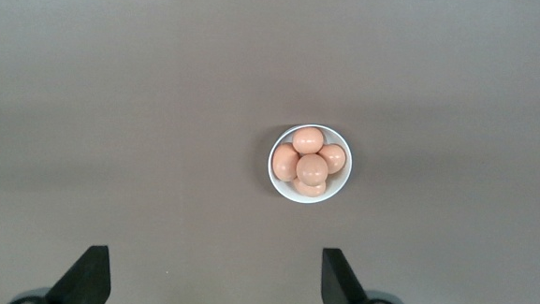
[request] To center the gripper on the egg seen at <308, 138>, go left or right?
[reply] right
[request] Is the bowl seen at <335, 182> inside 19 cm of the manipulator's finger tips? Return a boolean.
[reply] False
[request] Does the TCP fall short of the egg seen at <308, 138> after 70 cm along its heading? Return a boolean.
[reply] False
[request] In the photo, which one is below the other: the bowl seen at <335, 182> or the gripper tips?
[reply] The gripper tips
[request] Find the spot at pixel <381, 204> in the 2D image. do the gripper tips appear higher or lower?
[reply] Lower
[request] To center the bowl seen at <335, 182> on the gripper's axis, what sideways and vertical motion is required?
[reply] Right 14.9 cm and down 6.7 cm
